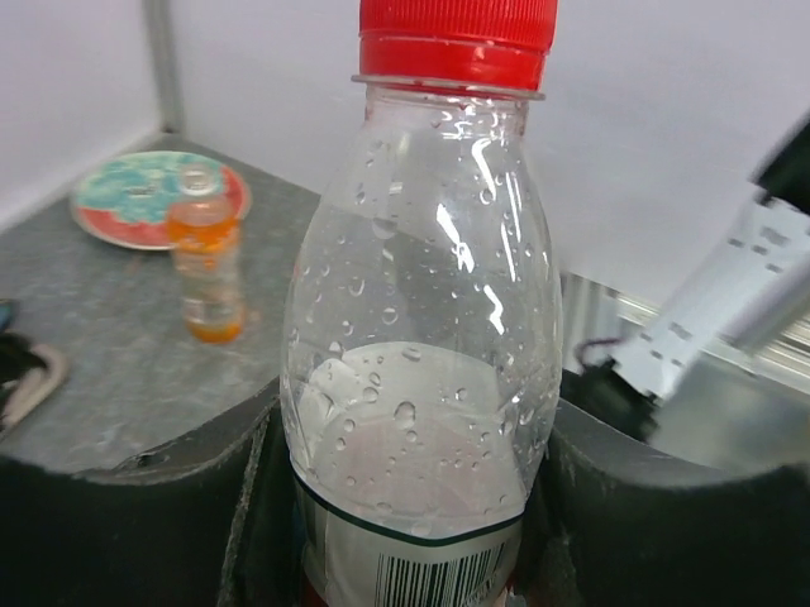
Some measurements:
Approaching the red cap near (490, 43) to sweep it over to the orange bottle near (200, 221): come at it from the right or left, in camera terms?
right
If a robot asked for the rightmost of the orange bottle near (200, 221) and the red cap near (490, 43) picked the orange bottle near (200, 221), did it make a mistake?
yes
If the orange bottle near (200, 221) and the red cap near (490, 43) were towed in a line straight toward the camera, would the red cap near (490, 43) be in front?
yes
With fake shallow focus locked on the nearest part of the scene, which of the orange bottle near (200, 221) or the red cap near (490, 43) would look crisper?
the red cap
